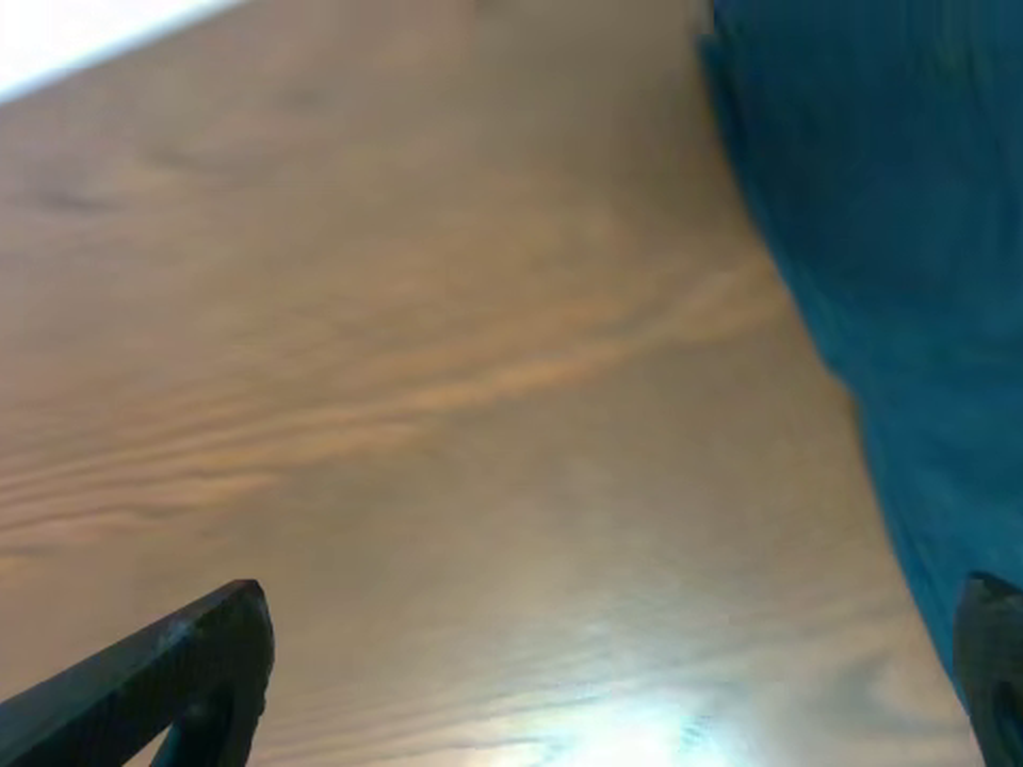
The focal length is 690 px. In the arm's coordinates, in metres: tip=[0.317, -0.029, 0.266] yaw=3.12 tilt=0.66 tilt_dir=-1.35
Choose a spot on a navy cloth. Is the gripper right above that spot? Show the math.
Navy cloth: at (1011, 158)
Where the gripper would land: (703, 557)
Error right in the image ≈ 0.163 m
Error up in the image ≈ 0.202 m
Image right, in the arm's axes = (cos(yaw), sin(yaw)) = (cos(3.12), sin(3.12)) = (-1.000, 0.022)
Image up, in the arm's axes = (-sin(yaw), cos(yaw)) = (-0.022, -1.000)
Move = error right · image right + error up · image up = 0.163 · (-1.000, 0.022) + 0.202 · (-0.022, -1.000) = (-0.167, -0.198) m
New position = tip + move = (0.317, -0.029) + (-0.167, -0.198) = (0.150, -0.227) m
Distance to move = √((-0.167)² + (-0.198)²) = 0.259 m
Lined up (within 0.02 m)? 0.259 ≥ 0.02, so no
